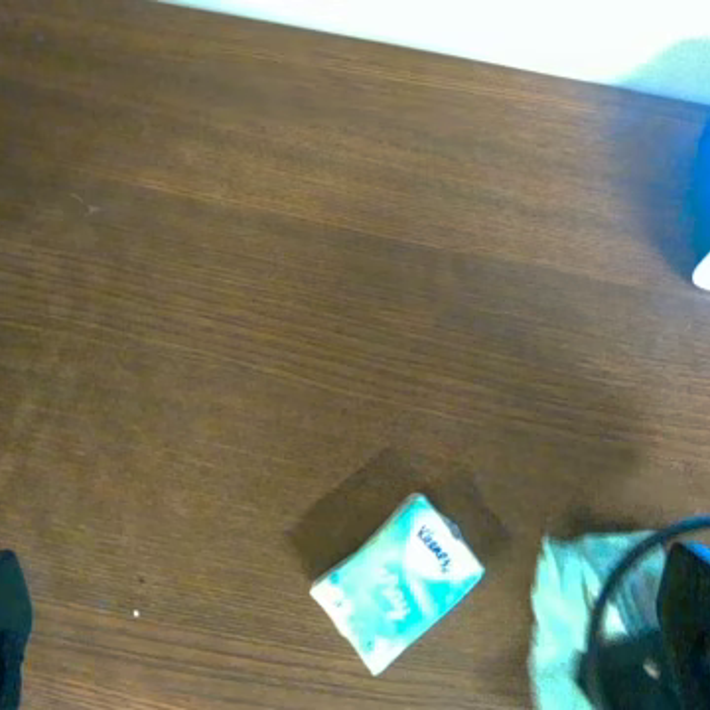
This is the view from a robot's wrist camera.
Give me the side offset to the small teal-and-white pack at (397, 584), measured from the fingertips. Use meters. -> 0.024 m to the right
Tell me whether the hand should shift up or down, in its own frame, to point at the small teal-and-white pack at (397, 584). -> down
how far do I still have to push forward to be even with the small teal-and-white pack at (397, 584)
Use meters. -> around 0.164 m
